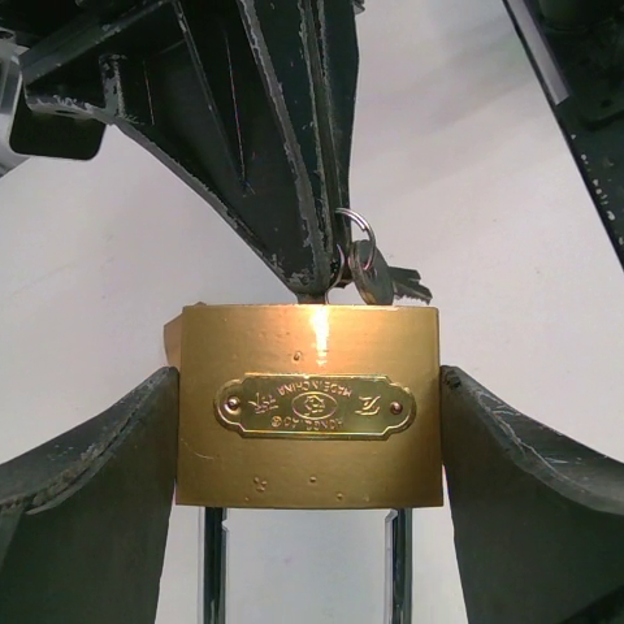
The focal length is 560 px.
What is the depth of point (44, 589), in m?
0.069
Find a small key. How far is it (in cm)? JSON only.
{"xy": [371, 280], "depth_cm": 15.4}
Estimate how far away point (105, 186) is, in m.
0.652
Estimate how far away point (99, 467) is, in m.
0.085
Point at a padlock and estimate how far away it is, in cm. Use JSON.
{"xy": [310, 377], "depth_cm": 13.9}
